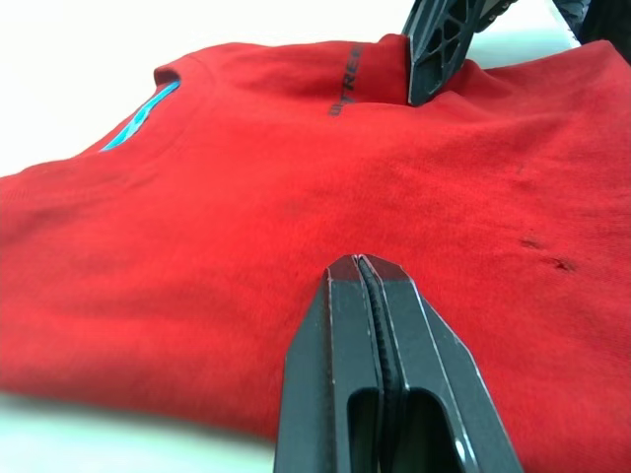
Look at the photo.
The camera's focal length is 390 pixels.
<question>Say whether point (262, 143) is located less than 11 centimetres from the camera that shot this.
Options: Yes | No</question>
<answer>No</answer>
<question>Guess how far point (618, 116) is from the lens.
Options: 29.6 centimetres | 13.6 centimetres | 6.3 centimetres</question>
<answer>13.6 centimetres</answer>
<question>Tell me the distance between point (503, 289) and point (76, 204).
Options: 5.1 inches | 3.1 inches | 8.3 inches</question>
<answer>5.1 inches</answer>
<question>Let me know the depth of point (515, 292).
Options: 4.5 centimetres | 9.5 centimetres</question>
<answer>9.5 centimetres</answer>
